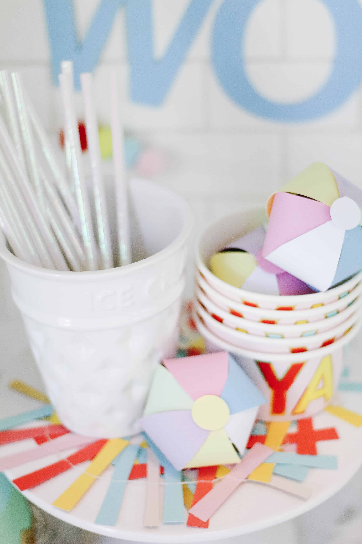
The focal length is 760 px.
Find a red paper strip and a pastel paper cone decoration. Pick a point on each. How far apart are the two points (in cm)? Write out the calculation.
Red paper strip: pixel (302, 437), depth ≈ 43.2 cm
Pastel paper cone decoration: pixel (201, 410), depth ≈ 40.8 cm
Difference in the image plane ≈ 6.2 cm
Depth difference = 43.2 − 40.8 = 2.4 cm
Distance = √(difference in the image plane² + depth difference²) = √(6.2² + 2.4²) = 6.6 cm
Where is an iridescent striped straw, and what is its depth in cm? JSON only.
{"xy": [78, 171], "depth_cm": 40.9}
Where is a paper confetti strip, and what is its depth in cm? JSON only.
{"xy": [59, 466], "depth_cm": 41.7}
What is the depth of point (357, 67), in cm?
49.7
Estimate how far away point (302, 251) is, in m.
0.400
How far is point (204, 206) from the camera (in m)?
0.575
